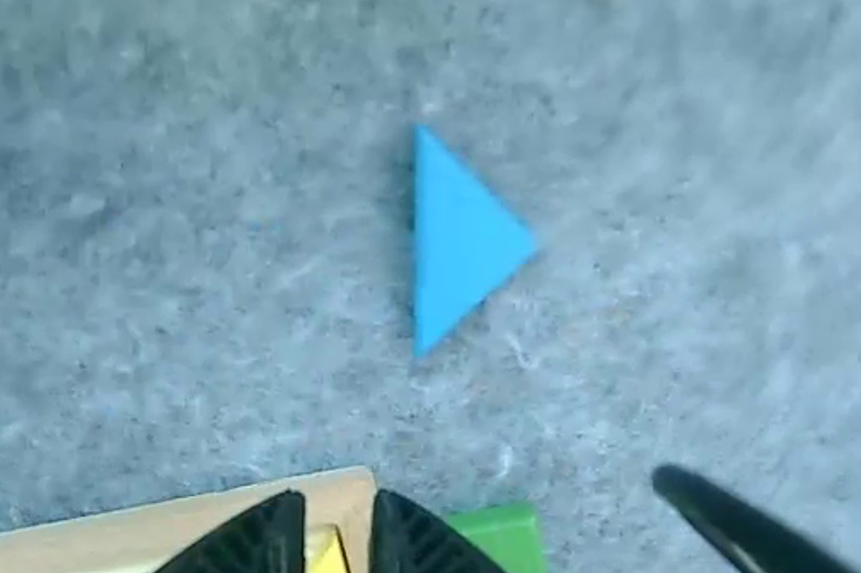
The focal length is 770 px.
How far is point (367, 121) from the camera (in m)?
0.15
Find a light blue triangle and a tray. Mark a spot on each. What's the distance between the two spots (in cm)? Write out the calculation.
Light blue triangle: at (464, 244), depth ≈ 15.2 cm
Tray: at (67, 556), depth ≈ 18.5 cm
Gap in the image plane ≈ 11.4 cm
Depth gap = 18.5 - 15.2 = 3.3 cm
Distance = √(gap in the image plane² + depth gap²) = √(11.4² + 3.3²) = 11.9 cm
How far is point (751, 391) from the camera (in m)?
0.17
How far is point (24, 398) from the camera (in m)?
0.18
